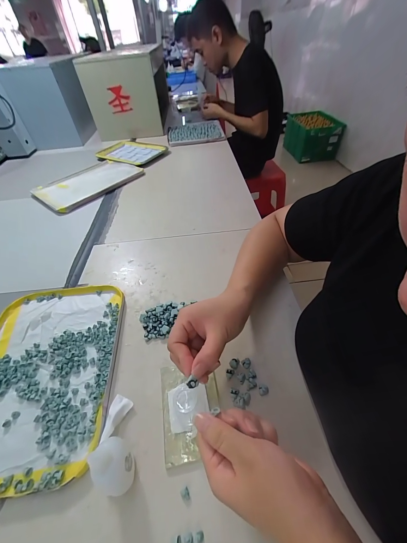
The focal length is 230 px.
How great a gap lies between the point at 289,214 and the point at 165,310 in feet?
0.845

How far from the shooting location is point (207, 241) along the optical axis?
1.666 ft

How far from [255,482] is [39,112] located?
142.8 centimetres

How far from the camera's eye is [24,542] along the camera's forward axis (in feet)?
0.708

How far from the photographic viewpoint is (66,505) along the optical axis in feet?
0.759

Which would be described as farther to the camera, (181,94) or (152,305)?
(181,94)

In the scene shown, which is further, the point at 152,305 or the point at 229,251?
the point at 229,251

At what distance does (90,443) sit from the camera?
0.259 m

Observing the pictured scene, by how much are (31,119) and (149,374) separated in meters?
1.310

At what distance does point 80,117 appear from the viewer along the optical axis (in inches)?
40.95

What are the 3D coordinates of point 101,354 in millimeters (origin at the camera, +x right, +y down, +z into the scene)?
(-149, 121, 333)

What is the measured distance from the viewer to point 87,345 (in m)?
0.347

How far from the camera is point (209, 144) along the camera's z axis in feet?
3.201

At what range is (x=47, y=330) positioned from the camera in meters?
0.370

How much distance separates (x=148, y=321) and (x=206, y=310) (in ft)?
0.475

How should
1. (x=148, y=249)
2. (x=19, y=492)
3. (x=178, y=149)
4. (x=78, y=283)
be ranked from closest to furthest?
(x=19, y=492), (x=78, y=283), (x=148, y=249), (x=178, y=149)

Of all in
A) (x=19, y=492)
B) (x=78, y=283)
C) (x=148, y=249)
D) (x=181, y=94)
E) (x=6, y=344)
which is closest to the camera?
(x=19, y=492)

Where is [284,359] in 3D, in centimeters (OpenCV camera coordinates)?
(11.8, 12.9, 33.2)

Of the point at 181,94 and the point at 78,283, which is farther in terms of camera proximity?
the point at 181,94

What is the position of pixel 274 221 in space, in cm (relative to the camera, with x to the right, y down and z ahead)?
(12.3, -8.8, 39.7)

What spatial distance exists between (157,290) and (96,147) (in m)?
0.942

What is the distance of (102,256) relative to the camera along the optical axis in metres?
0.502

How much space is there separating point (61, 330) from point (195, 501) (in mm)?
298
